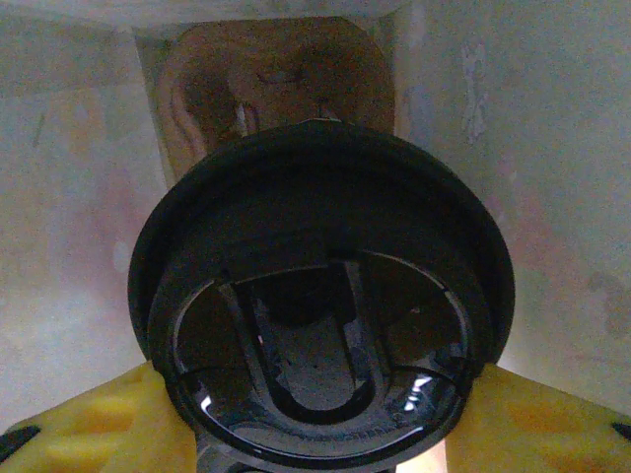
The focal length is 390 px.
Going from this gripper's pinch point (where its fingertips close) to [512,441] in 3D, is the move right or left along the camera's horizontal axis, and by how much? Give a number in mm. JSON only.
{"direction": "right", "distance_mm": 29}

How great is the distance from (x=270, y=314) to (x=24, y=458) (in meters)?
0.043

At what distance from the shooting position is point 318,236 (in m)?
0.065

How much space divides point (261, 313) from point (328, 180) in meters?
0.029

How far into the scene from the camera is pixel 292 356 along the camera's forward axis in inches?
3.03

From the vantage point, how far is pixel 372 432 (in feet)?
0.278

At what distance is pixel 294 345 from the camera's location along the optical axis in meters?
0.076

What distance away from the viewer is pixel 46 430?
6.3 centimetres

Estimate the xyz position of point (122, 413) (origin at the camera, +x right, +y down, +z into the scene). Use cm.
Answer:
(-3.6, 3.2, 7.2)

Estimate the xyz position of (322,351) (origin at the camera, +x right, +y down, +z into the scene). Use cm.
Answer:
(0.1, 2.2, 7.6)

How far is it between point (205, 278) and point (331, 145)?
0.116 feet

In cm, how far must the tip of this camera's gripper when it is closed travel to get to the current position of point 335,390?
1.3

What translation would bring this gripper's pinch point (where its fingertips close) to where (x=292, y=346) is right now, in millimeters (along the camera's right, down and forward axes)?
(-6, -14, -17)

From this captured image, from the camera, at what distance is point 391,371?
0.256 ft

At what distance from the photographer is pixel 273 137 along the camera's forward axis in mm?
78

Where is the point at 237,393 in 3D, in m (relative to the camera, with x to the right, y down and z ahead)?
(-0.017, 0.032, 0.080)

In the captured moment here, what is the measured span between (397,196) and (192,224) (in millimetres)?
43

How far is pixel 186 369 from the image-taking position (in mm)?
79

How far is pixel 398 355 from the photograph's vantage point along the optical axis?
77 mm

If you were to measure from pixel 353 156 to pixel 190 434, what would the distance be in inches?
2.70
